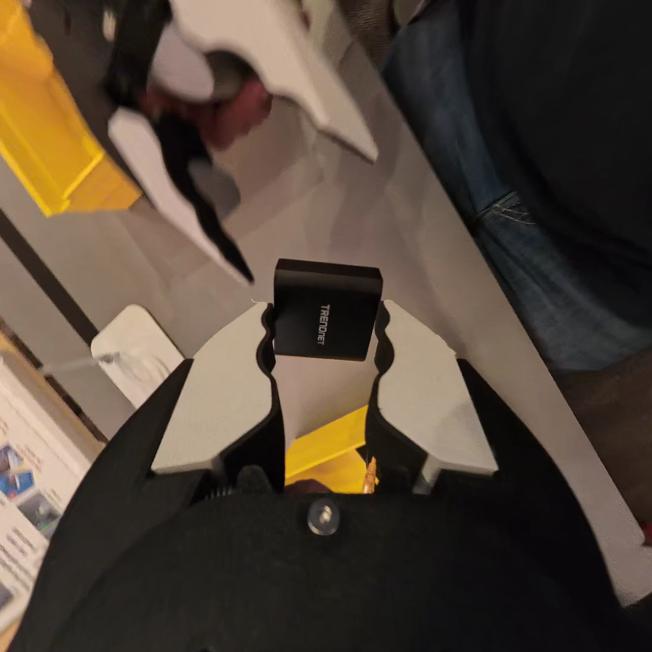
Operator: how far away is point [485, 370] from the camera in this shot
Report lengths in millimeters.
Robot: About 356mm.
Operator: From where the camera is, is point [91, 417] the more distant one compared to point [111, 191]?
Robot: Yes.
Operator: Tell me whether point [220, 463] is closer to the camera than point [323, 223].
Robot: Yes.
